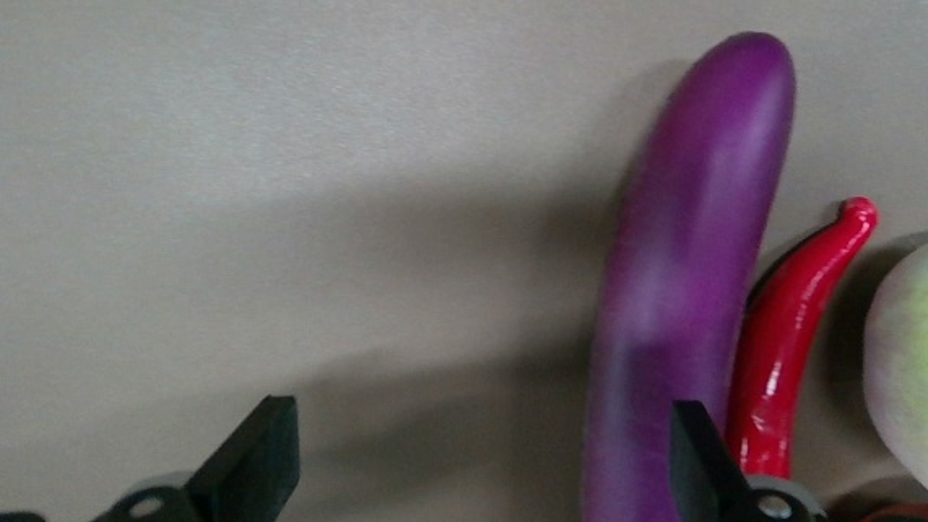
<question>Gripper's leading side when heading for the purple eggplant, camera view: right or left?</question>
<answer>right</answer>
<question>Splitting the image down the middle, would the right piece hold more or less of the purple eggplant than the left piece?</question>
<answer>more</answer>
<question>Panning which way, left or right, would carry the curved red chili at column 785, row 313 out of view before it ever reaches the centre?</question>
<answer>left</answer>
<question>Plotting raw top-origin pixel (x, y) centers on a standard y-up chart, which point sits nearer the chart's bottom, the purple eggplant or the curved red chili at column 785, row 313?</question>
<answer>the purple eggplant</answer>
